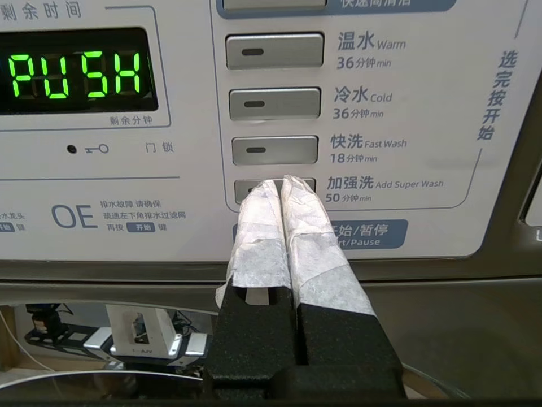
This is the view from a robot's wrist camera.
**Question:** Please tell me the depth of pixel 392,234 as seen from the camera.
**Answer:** 151 millimetres

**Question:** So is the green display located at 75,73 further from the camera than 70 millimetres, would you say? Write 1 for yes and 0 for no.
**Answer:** 1

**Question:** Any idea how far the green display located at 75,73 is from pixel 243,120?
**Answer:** 57 millimetres

